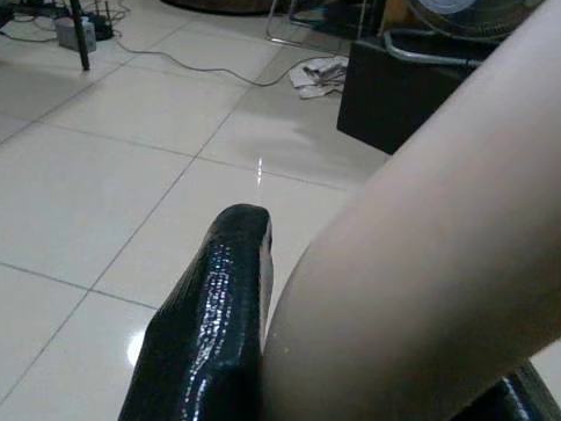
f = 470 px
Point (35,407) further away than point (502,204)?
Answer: yep
